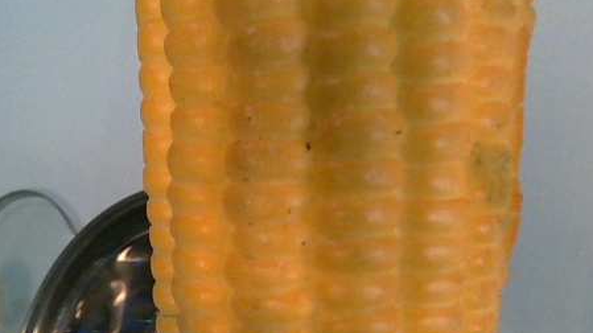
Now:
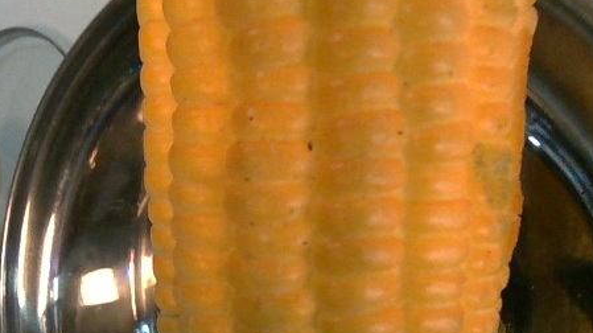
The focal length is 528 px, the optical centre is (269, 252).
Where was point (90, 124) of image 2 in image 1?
[85, 279]
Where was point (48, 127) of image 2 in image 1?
[58, 280]
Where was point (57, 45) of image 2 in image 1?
[58, 205]
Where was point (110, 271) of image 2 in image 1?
out of view
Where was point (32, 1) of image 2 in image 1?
[41, 171]
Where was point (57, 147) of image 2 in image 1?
[62, 292]
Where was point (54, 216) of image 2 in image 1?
out of view
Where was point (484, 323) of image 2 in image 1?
on the gripper
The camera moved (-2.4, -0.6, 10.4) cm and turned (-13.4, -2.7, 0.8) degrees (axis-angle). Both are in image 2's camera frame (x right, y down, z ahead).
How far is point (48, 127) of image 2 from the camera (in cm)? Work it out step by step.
Match in image 1: (58, 280)
Lens distortion: small
Without the rotation = (58, 280) rotated by (13.4, 2.7, -0.8) degrees = (83, 159)
Shift in x = 83 - 48 = 35 px
Pixels from centre = 83 - 269 = -186 px
Depth = (focal length * move right - pixels from centre * move ahead) / shift = (528 * (-2.4) - (-186) * 10.4) / 35 = (-1267.2 - (-1934.4)) / 35 = 667.2 / 35 = 19.1 cm
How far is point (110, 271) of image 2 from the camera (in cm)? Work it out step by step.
Match in image 1: out of view, so can't triangulate
Depth by eye: about 22.8 cm
